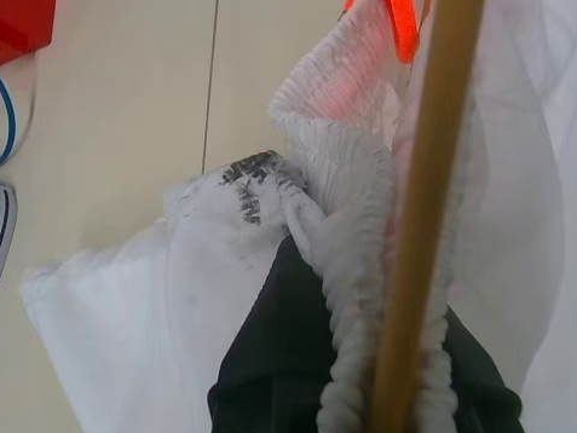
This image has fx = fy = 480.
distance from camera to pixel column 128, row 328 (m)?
Approx. 0.253 m.
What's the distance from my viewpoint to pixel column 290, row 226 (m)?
Approx. 0.078 m.
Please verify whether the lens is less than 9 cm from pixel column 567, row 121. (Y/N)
N.
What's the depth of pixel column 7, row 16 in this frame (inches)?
Approx. 15.8 in.
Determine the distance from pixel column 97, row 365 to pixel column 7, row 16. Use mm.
Approx. 318 mm.
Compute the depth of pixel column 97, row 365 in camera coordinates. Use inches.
Approx. 10.2 in.
